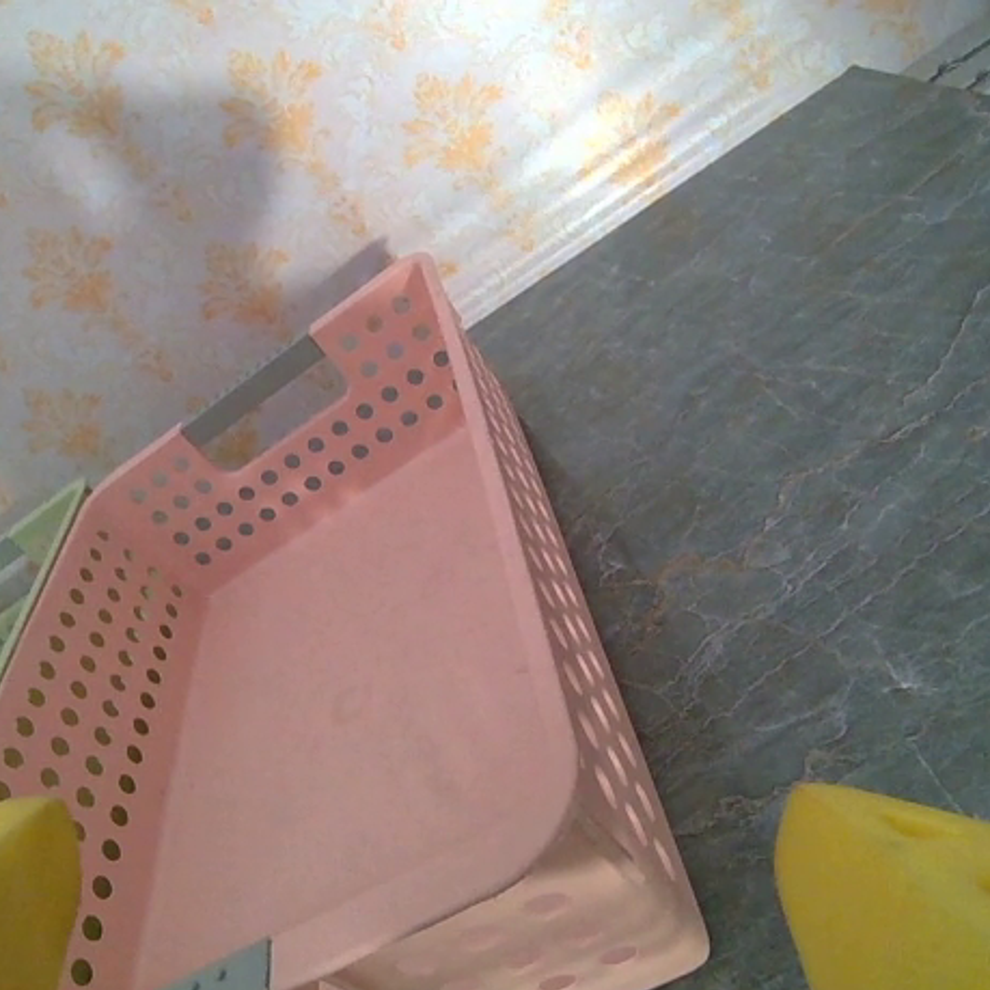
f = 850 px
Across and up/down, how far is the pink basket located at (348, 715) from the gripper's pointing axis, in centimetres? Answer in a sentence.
The gripper should go 2.7 cm left and 13.1 cm down.
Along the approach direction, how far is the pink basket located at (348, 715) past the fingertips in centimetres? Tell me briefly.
About 17.7 cm.
